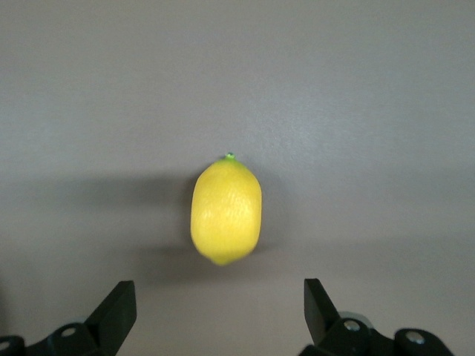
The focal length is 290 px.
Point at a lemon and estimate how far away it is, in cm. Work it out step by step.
Pixel: (226, 204)
Opposite edges: (192, 207), (260, 210)
Size in the image = sqrt((260 - 192)**2 + (210 - 207)**2) = 68 px
True size ~ 5.3 cm
Depth = focal length * true size / size in the image = 290 * 5.3 / 68 = 22.6 cm
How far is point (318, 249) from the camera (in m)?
0.271
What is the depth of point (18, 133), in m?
0.261
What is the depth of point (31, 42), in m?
0.256
